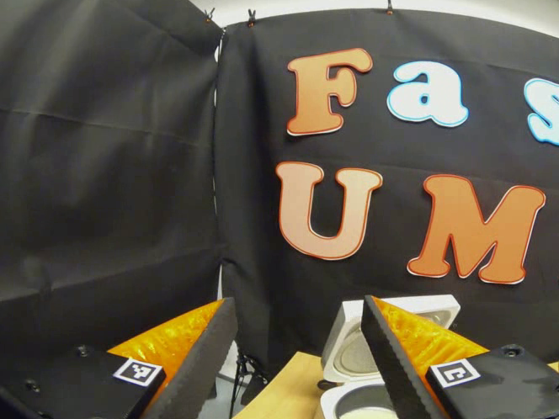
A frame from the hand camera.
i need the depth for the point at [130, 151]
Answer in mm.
About 603 mm.
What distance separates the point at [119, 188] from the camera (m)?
Its depth is about 0.57 m.
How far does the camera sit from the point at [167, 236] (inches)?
I'd say 29 in.
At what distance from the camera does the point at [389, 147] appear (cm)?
It's about 66 cm away.
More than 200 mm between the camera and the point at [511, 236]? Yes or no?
Yes
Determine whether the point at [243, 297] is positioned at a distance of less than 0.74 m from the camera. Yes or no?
No
